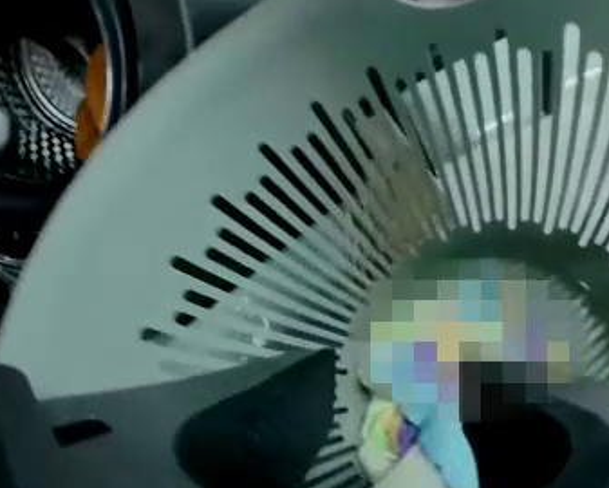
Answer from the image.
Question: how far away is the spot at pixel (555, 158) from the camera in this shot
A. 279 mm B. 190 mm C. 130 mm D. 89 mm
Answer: C

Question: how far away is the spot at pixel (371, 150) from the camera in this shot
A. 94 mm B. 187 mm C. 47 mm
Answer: B

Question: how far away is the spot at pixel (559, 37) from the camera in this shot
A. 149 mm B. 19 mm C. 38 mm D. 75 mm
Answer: D

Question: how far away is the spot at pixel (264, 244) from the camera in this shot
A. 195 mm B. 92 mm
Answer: A

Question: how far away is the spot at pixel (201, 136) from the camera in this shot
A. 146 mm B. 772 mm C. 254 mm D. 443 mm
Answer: A

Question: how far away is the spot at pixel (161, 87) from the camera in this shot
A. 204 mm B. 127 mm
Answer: B

